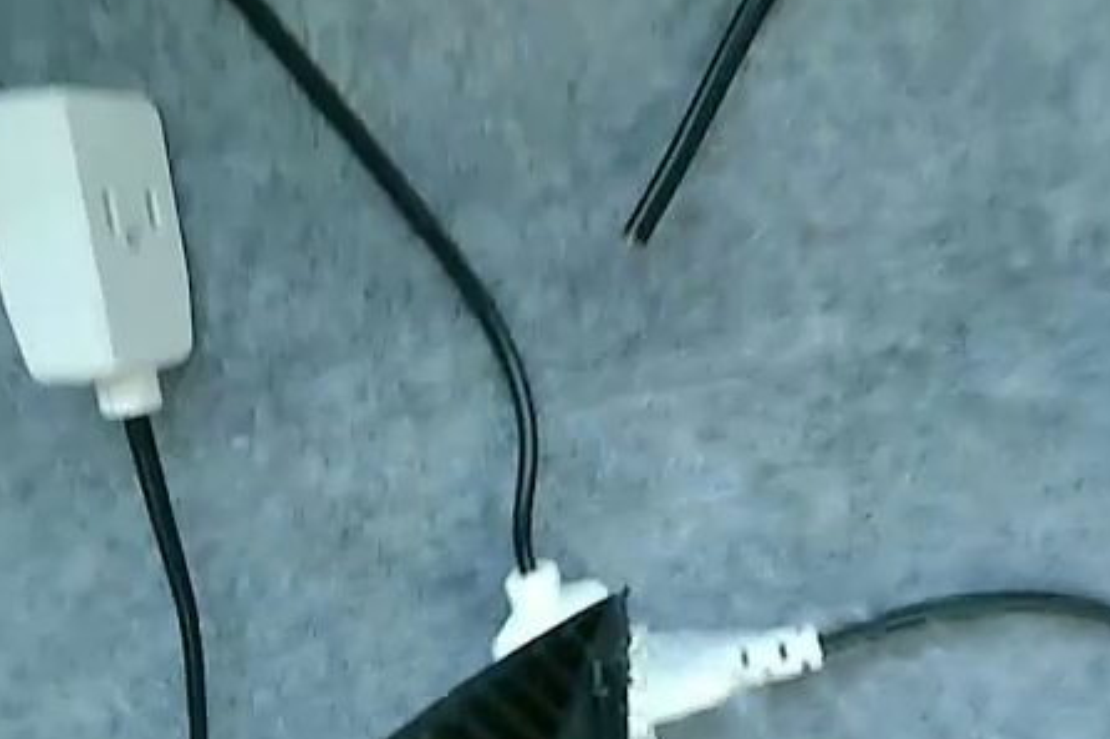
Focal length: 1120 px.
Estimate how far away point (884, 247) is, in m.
0.20
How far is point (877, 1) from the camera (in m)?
0.19
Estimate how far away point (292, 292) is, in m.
0.22
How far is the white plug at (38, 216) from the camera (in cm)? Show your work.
Actual size ≈ 5.0 cm
Edge pixels: (16, 91), (67, 380)
Apparent size = √((67 − 16)² + (380 − 91)²) = 293 px
Distance from the camera = focal length × actual size ÷ apparent size = 1120 × 5.0 ÷ 293 = 19.1 cm
